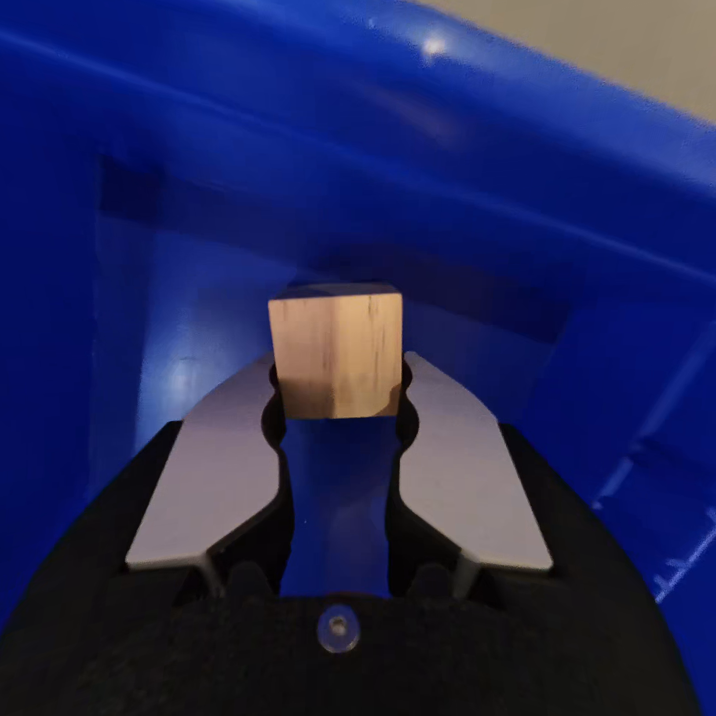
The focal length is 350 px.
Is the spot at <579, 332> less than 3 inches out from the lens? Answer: no
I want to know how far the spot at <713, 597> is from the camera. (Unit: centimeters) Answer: 8.8 centimeters
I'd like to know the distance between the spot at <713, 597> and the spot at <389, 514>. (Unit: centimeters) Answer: 8.6 centimeters
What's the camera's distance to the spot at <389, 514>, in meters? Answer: 0.075 meters
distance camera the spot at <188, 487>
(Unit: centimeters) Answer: 7.1 centimeters
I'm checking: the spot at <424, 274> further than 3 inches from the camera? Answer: yes
